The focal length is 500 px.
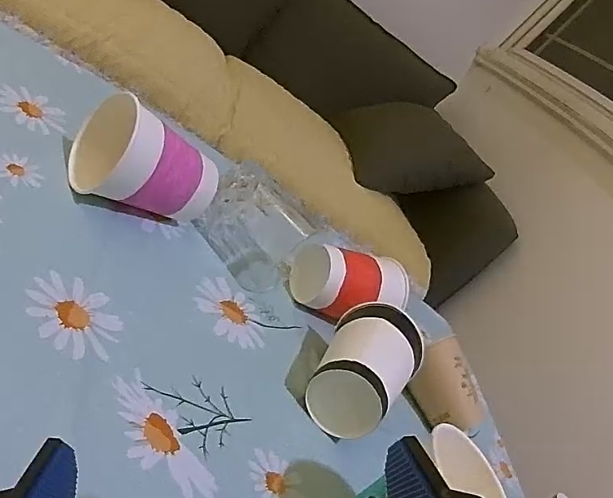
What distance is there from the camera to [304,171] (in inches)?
36.76

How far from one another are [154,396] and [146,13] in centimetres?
87.7

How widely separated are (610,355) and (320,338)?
690mm

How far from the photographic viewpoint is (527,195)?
1151 millimetres

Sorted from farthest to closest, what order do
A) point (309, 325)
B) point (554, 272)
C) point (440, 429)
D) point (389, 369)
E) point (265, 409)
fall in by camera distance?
point (554, 272) > point (309, 325) > point (389, 369) > point (265, 409) > point (440, 429)

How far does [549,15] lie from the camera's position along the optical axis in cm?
139.8

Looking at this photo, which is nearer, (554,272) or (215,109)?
(215,109)

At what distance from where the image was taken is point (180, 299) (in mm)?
313

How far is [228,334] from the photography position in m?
0.326

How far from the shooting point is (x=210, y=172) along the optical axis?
357mm

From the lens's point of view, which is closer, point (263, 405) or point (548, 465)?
point (263, 405)

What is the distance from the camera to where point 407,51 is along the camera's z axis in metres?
1.356

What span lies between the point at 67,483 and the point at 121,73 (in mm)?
781

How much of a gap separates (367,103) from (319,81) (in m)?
0.142

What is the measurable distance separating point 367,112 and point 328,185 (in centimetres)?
41.5

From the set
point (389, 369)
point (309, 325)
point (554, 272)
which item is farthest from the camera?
point (554, 272)

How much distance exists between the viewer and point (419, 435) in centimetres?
42.5

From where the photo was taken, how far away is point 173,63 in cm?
83.1

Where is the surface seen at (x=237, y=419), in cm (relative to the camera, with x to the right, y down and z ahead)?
(-3.8, 9.6, 27.1)

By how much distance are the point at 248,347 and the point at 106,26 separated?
67.4 centimetres

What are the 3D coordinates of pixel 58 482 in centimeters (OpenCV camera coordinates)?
(-5.3, 5.0, 9.0)

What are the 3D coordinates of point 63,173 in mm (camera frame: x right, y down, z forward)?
(-165, -56, 316)

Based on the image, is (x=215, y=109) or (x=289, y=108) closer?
(x=215, y=109)
